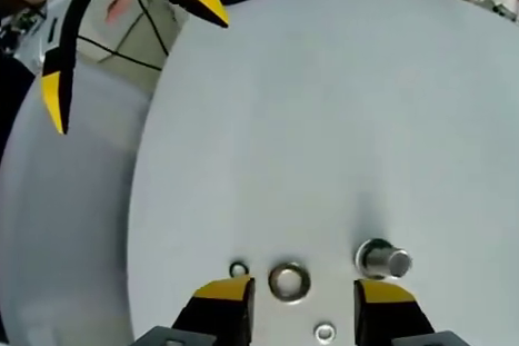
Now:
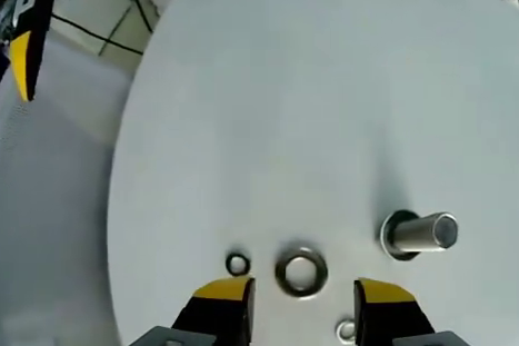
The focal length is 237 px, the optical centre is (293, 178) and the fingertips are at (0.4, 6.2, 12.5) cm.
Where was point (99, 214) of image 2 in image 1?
[119, 218]
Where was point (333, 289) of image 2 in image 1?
[314, 297]
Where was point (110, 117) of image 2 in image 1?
[130, 128]
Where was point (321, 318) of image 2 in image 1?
[303, 321]
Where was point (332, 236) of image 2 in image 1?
[317, 254]
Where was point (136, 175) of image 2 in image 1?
[155, 188]
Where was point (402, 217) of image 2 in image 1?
[377, 244]
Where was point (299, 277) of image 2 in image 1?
[287, 285]
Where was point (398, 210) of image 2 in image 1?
[374, 238]
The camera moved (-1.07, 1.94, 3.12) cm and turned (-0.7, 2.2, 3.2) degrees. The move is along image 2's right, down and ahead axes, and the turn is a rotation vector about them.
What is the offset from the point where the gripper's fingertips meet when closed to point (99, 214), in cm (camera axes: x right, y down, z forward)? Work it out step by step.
Match in image 1: (119, 218)
Lens distortion: too large to triangulate
Depth ≈ 16.6 cm
Right of the camera ≈ -18.4 cm
Down from the camera ≈ 3.4 cm
From the fingertips = (right, down, depth) − fingertips = (-18.4, 3.4, 16.6) − (0.4, 6.2, 12.5) = (-18.8, -2.8, 4.1) cm
Between the fingers? no
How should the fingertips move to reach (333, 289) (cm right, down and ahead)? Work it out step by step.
Match in image 1: (314, 297)
Lens distortion: large, but it has little effect on this depth
With the camera's turn undone = (314, 297) rotated by (0.7, -2.2, -3.2) degrees = (311, 292)
Parallax in x = 311 − 333 = -22 px
Pixels from centre = 311 − 293 = 18 px
Depth = (focal length × move right − pixels from centre × move ahead) / parallax = (237 × (-1.07) − 18 × 3.12) / (-22) = (-253.59 − 56.16) / (-22) = -309.75 / (-22) = 14.1 cm
Right of the camera ≈ 2.6 cm
Down from the camera ≈ 7.3 cm
From the fingertips = (right, down, depth) − fingertips = (2.6, 7.3, 14.1) − (0.4, 6.2, 12.5) = (2.2, 1.1, 1.6) cm
Between the fingers? no
